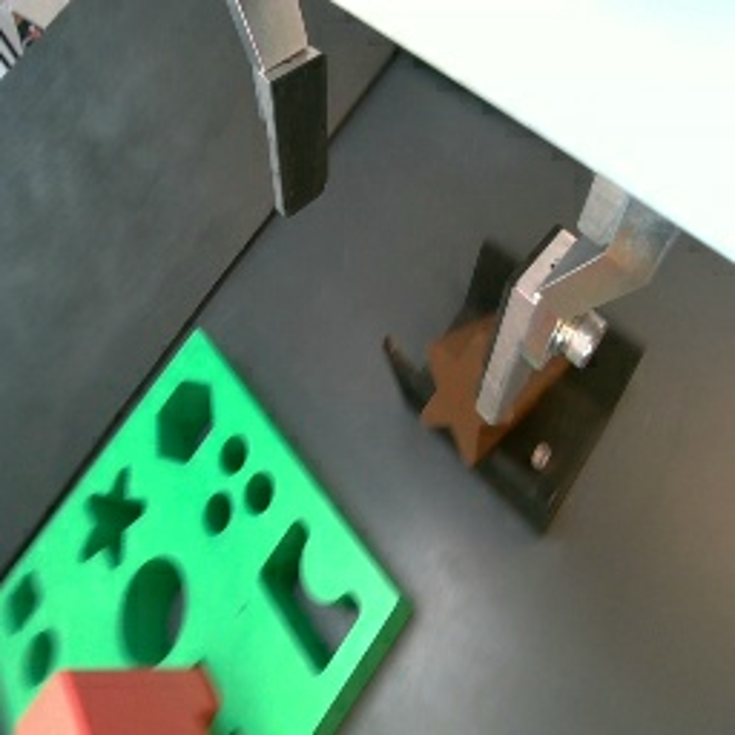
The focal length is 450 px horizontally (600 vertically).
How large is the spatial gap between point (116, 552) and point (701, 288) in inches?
17.51

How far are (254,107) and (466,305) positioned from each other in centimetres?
25.2

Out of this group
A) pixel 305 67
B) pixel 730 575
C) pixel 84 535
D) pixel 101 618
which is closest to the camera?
pixel 305 67

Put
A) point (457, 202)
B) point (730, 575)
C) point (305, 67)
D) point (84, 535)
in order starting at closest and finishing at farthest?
point (305, 67) < point (730, 575) < point (84, 535) < point (457, 202)

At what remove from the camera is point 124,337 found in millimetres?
414

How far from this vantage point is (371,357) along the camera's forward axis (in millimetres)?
369

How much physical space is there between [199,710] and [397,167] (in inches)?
14.22

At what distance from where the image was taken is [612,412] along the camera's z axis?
0.297 meters

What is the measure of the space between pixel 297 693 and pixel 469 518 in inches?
5.40

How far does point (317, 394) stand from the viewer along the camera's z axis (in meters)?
0.372

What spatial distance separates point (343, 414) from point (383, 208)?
155mm

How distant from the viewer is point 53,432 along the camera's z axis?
40.2 centimetres

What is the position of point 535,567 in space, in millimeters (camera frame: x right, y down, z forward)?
(113, 94, 285)

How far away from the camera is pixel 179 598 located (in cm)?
34.2

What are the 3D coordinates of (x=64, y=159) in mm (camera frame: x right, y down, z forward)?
(-255, -137, 385)

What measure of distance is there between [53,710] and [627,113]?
243mm

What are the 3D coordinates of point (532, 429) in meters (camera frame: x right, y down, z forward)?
(0.119, 0.030, 0.307)

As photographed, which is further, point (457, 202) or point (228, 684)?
point (457, 202)

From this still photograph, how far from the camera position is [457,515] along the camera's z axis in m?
0.309

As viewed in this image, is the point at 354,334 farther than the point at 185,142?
No

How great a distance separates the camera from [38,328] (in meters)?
0.391

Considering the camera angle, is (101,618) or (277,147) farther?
(101,618)

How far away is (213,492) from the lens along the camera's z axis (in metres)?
0.313
